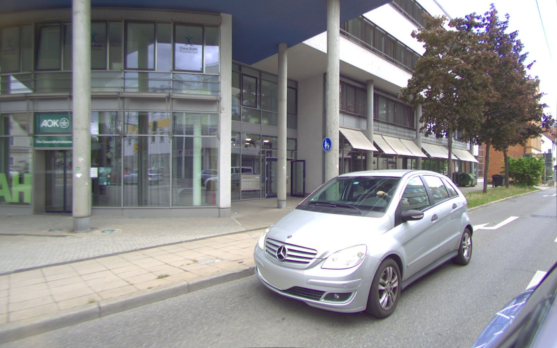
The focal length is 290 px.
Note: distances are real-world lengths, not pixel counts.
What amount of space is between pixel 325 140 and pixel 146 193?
6.64m

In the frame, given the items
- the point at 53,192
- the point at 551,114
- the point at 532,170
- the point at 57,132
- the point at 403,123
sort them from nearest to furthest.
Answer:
1. the point at 57,132
2. the point at 53,192
3. the point at 403,123
4. the point at 551,114
5. the point at 532,170

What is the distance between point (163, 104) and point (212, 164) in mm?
2947

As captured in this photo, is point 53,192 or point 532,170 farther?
point 532,170

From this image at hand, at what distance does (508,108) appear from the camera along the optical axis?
714 inches

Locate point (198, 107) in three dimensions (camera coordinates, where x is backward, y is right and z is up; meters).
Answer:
(-10.15, -2.68, 2.14)

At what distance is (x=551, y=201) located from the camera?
15692 millimetres

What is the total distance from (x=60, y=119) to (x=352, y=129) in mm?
13794

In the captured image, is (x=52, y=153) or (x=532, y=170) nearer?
(x=52, y=153)

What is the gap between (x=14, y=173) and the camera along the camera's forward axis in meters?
13.5

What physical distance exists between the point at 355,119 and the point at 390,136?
3834 mm

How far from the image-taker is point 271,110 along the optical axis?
16574 millimetres

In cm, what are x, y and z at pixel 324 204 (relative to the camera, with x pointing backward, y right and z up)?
(-422, 73, -47)

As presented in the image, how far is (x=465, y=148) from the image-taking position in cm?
3158

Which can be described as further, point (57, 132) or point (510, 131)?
point (510, 131)

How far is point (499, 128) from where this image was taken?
62.6ft

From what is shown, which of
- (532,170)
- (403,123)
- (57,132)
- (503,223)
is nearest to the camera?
(503,223)

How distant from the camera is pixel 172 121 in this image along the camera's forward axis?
33.6 feet

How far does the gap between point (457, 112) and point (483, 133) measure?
26.6 feet

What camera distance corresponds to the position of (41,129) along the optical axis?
33.2 ft

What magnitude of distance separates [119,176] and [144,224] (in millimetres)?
2619

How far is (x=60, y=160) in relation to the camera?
80.7 ft

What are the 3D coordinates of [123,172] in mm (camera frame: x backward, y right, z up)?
(-9847, -5168, -63)
